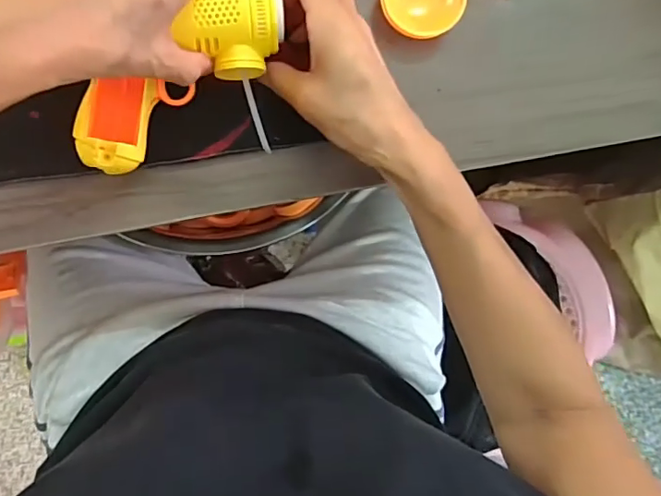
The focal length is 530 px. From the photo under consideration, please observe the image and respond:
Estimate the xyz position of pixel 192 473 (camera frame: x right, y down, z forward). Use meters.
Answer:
(-0.060, 0.097, 0.229)

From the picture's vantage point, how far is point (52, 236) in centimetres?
34.0

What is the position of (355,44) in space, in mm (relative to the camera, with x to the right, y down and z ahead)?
(14, -117, 300)

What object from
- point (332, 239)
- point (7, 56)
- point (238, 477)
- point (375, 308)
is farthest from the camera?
point (332, 239)

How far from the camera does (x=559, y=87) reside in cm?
38.9

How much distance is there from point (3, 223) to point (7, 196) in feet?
0.060

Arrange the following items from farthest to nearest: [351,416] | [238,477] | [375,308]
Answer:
[375,308] > [351,416] > [238,477]

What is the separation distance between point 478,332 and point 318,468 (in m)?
0.159

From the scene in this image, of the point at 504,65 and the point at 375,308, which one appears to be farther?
the point at 375,308

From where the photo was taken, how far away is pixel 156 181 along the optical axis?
0.348 m

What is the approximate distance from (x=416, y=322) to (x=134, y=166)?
31.3cm

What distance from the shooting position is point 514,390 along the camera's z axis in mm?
347

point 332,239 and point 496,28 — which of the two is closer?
point 496,28

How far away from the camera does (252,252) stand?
1.888 feet

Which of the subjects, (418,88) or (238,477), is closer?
(238,477)

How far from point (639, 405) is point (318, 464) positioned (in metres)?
1.115

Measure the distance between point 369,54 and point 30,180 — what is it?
0.765ft

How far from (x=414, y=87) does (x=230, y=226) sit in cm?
26.3

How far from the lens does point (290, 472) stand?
0.235m

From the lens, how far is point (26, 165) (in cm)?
33.5

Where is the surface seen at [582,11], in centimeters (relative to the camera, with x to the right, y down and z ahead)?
(17.7, -16.9, 38.6)

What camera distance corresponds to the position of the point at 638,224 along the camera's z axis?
26.68 inches

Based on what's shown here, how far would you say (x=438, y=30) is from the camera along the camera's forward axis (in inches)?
14.24
